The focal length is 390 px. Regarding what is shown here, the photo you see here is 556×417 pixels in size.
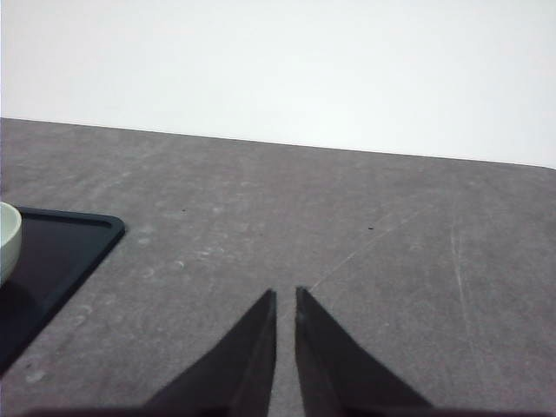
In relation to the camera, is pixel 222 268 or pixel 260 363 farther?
pixel 222 268

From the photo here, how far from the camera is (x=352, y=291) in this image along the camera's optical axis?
0.357m

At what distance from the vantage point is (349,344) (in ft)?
0.292

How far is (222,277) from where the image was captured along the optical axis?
36.1cm

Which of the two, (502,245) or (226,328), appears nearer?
(226,328)

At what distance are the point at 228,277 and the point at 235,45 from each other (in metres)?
0.448

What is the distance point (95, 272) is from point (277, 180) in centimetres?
28.4

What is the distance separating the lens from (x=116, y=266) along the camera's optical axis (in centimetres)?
36.6

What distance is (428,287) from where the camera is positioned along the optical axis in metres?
0.370

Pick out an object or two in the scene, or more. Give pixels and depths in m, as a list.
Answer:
- table [391, 252]: 0.419 m

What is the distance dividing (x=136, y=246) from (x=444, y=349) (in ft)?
0.968

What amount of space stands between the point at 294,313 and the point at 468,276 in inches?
7.33

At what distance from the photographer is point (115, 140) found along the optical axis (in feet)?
2.210

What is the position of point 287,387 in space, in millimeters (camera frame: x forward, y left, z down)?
(263, -2, 120)

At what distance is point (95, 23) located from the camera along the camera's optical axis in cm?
66.2

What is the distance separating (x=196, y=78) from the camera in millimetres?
687

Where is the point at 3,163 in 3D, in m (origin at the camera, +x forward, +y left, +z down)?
(0.556, 0.398, -0.062)

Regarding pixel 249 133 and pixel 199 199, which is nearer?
pixel 199 199
